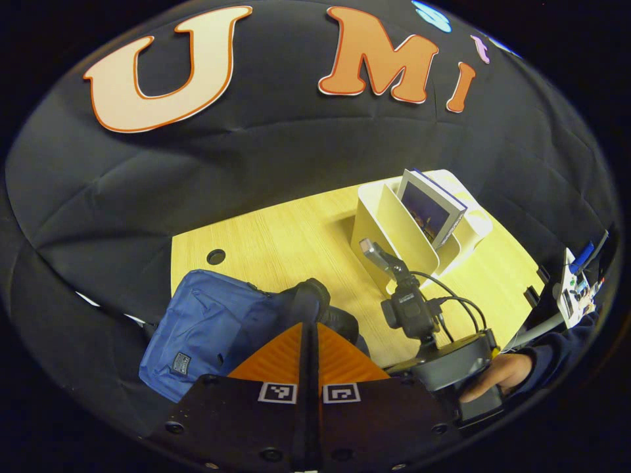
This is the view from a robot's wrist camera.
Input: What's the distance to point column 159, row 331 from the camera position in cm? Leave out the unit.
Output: 27.3
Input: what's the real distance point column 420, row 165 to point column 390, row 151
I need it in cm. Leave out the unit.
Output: 22.3
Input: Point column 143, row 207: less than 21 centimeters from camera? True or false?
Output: False
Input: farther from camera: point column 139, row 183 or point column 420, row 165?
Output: point column 420, row 165
